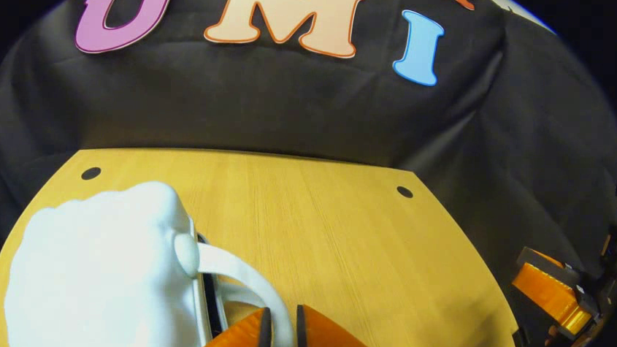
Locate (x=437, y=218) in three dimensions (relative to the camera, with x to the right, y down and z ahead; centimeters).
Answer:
(40.3, 13.7, 63.4)

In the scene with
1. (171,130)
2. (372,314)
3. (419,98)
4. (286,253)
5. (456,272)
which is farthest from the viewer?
(419,98)

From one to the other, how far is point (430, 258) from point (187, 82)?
2.378 feet

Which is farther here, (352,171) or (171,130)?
(352,171)

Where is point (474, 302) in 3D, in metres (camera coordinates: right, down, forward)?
(0.406, 0.310, 0.365)

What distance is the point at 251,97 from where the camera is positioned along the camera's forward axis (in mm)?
520

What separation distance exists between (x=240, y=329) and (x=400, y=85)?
68.5 centimetres

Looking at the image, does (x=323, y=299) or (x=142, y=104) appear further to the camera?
(x=142, y=104)

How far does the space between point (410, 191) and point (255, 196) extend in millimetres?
511

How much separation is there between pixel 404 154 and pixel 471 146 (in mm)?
245

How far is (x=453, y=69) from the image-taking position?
0.557 metres

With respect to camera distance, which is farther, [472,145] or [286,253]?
[472,145]

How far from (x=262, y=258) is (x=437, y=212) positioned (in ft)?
1.916

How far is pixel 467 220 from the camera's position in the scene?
0.736 metres

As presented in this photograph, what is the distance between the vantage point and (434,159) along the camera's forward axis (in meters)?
0.697

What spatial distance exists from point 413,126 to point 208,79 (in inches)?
23.05

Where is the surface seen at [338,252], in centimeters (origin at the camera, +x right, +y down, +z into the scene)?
(5.8, 16.5, 41.1)

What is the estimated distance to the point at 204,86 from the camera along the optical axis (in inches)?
18.47

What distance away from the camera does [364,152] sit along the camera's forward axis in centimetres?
70.7

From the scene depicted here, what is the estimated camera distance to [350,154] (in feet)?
2.314

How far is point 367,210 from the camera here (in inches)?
22.15

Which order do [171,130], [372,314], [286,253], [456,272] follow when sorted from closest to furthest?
[372,314], [286,253], [456,272], [171,130]

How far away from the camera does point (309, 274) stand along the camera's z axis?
1.146ft
